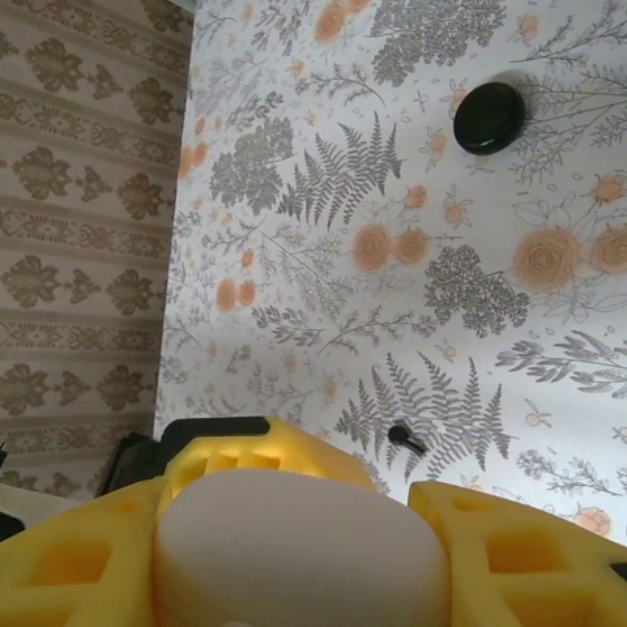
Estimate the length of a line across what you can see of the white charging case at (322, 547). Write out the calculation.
True span ≈ 3.9 cm
Endpoints: (158, 547), (442, 547)
Span in the image = 442 - 158 = 284 px
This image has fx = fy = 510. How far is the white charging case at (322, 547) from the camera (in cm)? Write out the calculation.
Distance = focal length × true span / span in the image = 510 × 3.9 / 284 = 7.0 cm
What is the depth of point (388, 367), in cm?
41.7
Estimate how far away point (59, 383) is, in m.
0.694
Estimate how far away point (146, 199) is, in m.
0.757
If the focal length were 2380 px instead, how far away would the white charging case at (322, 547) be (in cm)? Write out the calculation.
Distance = focal length × true span / span in the image = 2380 × 3.9 / 284 = 32.7 cm
